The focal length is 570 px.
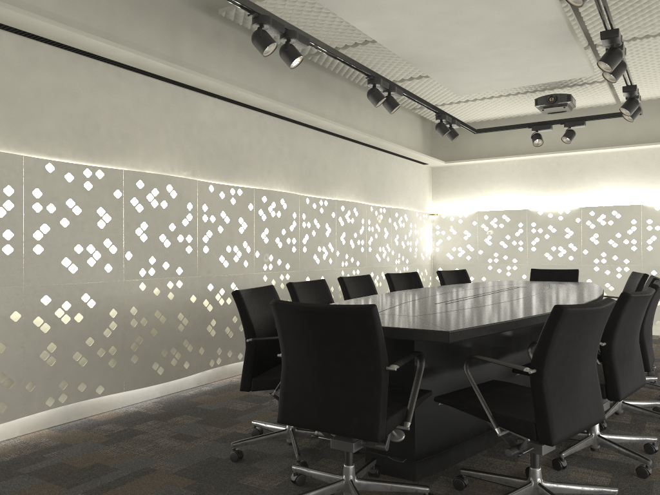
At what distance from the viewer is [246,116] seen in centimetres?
438

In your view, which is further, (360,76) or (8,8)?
(360,76)

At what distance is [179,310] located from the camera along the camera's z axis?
3722mm

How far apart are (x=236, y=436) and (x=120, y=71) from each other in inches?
87.0

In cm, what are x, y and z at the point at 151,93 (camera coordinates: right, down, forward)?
(-113, -97, 361)

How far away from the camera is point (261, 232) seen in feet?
14.5

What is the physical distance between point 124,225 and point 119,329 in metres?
0.61

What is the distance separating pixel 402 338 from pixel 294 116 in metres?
3.05

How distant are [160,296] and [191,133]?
1133 millimetres

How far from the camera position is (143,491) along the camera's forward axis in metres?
2.21

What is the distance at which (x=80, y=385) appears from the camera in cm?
318

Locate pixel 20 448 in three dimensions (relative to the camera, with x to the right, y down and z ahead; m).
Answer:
(-1.46, 0.95, 2.69)

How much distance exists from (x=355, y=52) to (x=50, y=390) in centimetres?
322

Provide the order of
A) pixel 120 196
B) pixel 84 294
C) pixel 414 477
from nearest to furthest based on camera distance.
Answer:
pixel 414 477 < pixel 84 294 < pixel 120 196

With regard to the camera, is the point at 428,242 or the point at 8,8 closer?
the point at 8,8

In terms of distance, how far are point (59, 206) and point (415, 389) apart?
6.95ft

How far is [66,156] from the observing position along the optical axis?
3108 mm

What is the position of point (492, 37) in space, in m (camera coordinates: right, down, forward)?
(0.93, -1.21, 3.30)

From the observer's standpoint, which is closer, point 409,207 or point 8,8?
point 8,8

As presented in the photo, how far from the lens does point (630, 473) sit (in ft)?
7.76

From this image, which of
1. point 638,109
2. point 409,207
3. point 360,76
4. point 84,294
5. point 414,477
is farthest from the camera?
point 409,207

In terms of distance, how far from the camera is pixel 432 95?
5.78 m

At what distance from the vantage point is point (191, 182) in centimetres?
380
